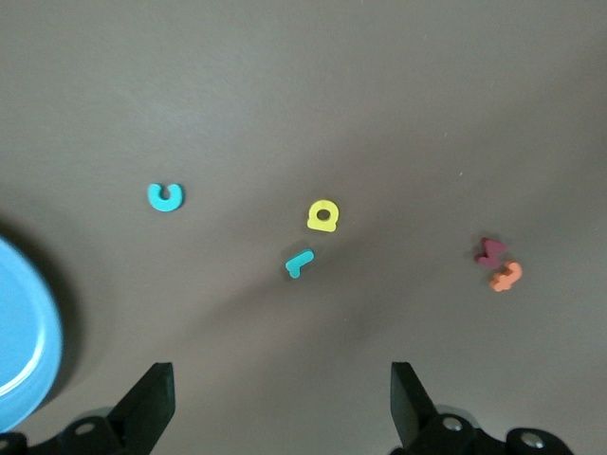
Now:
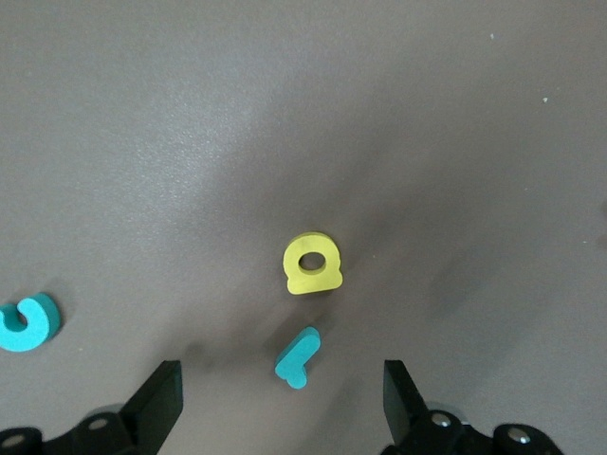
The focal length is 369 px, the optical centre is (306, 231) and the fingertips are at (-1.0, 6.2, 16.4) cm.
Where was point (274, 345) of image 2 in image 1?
[287, 252]
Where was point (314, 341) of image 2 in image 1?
[310, 255]
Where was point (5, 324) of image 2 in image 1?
[158, 194]
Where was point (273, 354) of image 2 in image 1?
[286, 257]
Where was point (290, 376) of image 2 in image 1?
[292, 270]
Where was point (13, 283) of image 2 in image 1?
[167, 175]
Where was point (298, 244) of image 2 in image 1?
[320, 203]
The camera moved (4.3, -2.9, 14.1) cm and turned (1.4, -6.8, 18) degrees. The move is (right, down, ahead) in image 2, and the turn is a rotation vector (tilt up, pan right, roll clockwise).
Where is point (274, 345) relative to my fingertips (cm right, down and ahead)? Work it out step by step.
Same point in image 1: (287, 252)
Lens distortion: small
Corrected for the turn = (287, 252) rotated by (-1.4, 6.8, -18) degrees = (339, 259)
Disparity in y = 259 − 345 = -86 px
Pixels from centre = 259 − 231 = 28 px
Depth = (focal length × move down − pixels from centre × move ahead) / disparity = (369 × (-2.9) − 28 × 14.1) / (-86) = (-1070.1 − 394.8) / (-86) = -1464.9 / (-86) = 17.0 cm
Right of the camera = (x − centre x) × depth / focal length = (274 − 306) × 17.0 / 369 = -1.5 cm
Down from the camera = (y − centre y) × depth / focal length = (345 − 231) × 17.0 / 369 = 5.3 cm
Offset = (right, down, depth) − fingertips = (-1.5, 5.3, 17.0) − (-1.0, 6.2, 16.4) = (-0.5, -0.9, 0.6) cm
Is that point where the fingertips would close? maybe
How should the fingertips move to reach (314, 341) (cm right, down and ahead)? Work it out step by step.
Same point in image 1: (310, 255)
Lens distortion: small
Corrected for the turn = (310, 255) rotated by (-1.4, 6.8, -18) degrees = (362, 255)
Disparity in y = 255 − 341 = -86 px
Pixels from centre = 255 − 231 = 24 px
Depth = (focal length × move down − pixels from centre × move ahead) / disparity = (369 × (-2.9) − 24 × 14.1) / (-86) = (-1070.1 − 338.4) / (-86) = -1408.5 / (-86) = 16.4 cm
Right of the camera = (x − centre x) × depth / focal length = (314 − 306) × 16.4 / 369 = 0.4 cm
Down from the camera = (y − centre y) × depth / focal length = (341 − 231) × 16.4 / 369 = 4.9 cm
Offset = (right, down, depth) − fingertips = (0.4, 4.9, 16.4) − (-1.0, 6.2, 16.4) = (1.4, -1.3, 0.0) cm
Is that point where the fingertips would close? maybe
